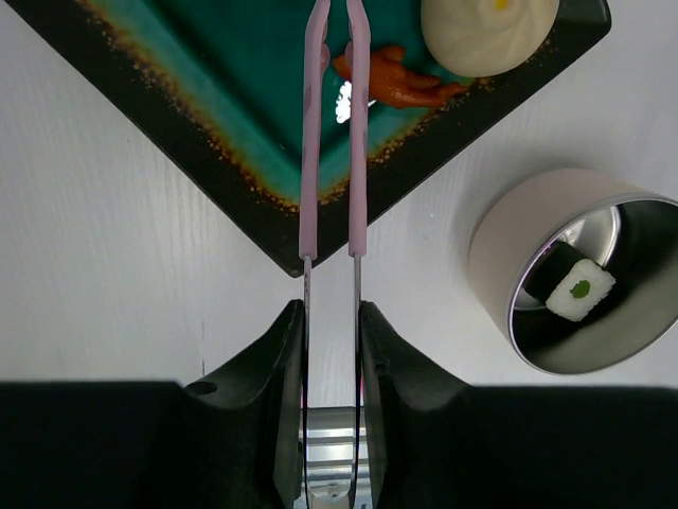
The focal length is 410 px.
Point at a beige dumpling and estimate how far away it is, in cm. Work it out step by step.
Location: (477, 37)
Opposite edges: (425, 38), (545, 38)
Size in pixels = 545 - 425 = 120 px
True size ~ 5.2 cm
Distance = focal length * true size / size in pixels = 410 * 5.2 / 120 = 17.8 cm
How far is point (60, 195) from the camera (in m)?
0.224
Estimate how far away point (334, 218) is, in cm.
22.8
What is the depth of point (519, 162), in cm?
25.1
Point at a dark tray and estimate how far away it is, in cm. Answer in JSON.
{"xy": [206, 73], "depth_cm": 19.4}
